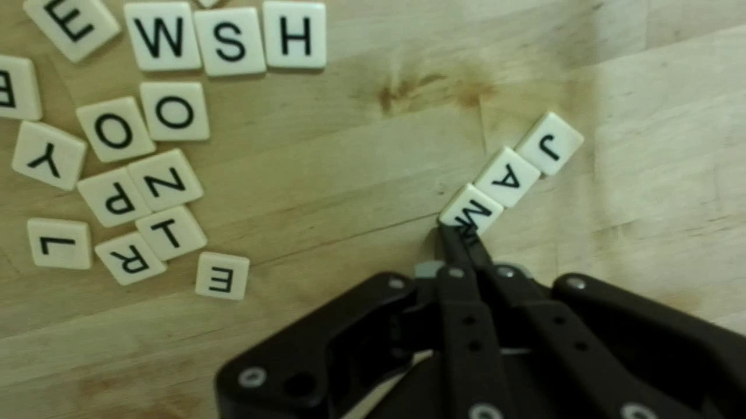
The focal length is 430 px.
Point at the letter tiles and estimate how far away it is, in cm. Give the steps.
Location: (174, 128)
Endpoints: (143, 111), (206, 110)
Span in the image = √((206 − 143)² + (111 − 110)²) = 63 px
Actual span ≈ 1.9 cm
Distance from the camera = focal length × actual span ÷ span in the image = 430 × 1.9 ÷ 63 = 13.0 cm
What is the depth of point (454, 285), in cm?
12.1
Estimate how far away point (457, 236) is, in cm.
15.6
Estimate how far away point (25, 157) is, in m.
0.139
